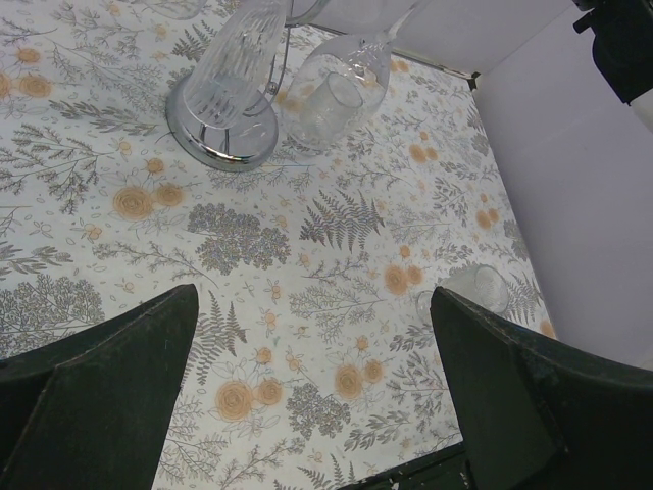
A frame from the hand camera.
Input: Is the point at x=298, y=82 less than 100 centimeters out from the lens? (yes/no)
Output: yes
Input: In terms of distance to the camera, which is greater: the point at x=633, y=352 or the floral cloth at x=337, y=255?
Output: the point at x=633, y=352
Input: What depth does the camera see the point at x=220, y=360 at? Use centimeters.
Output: 42.5 centimeters
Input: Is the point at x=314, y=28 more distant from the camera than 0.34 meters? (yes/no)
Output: yes
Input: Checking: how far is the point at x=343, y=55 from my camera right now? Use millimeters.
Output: 497 millimeters
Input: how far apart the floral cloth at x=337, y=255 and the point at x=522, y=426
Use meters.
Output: 0.469 meters
